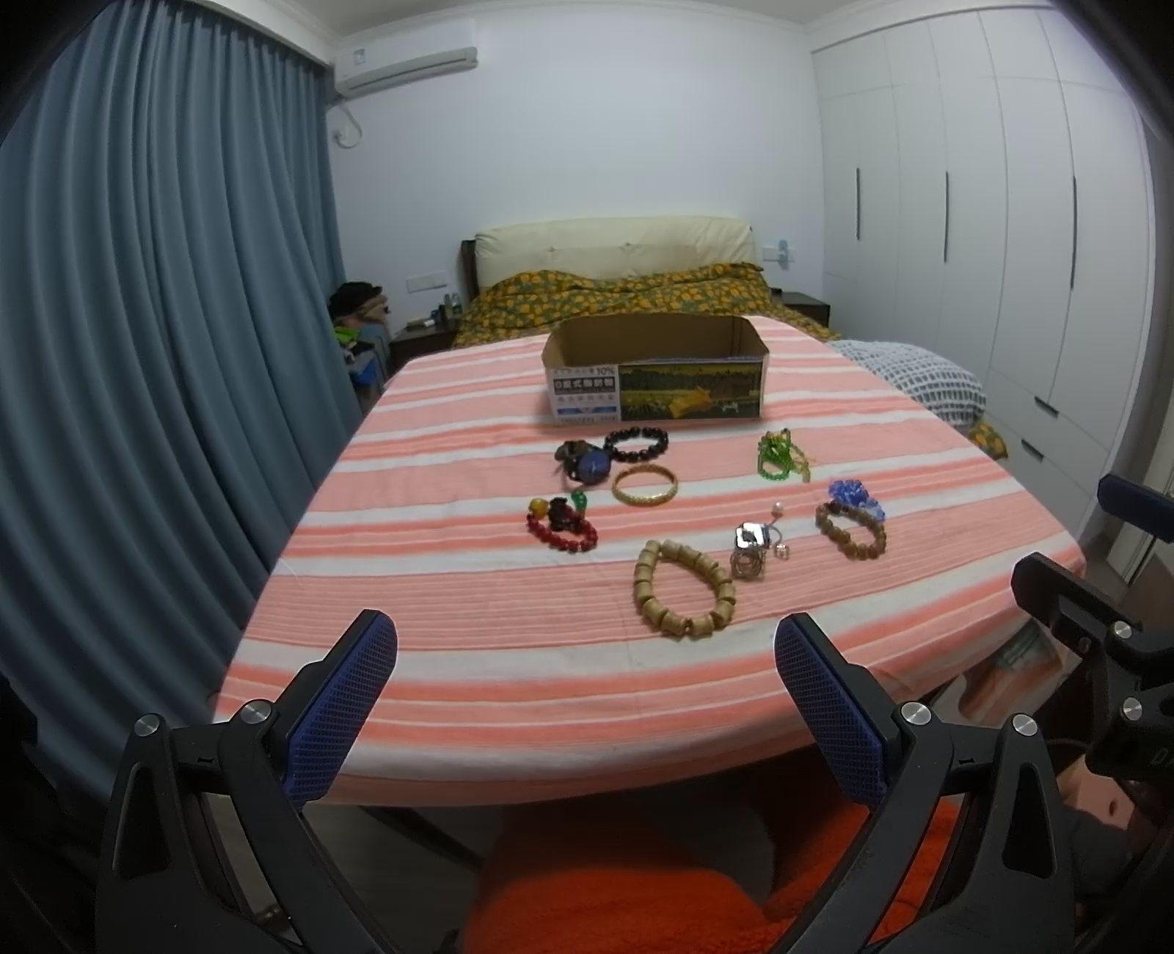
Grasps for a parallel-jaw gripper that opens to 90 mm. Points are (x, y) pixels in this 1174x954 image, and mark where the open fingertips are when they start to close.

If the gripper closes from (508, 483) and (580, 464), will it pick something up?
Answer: No

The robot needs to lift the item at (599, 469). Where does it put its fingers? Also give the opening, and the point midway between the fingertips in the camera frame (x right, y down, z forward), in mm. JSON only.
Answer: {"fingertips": [[550, 478], [624, 463]], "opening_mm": 80, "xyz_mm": [5, -15, 475]}

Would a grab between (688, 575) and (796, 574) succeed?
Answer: No

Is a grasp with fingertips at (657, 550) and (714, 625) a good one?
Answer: No

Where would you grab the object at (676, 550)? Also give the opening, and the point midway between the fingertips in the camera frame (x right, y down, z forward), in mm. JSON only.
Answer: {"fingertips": [[626, 582], [741, 591]], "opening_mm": 90, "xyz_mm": [77, 78, 336]}

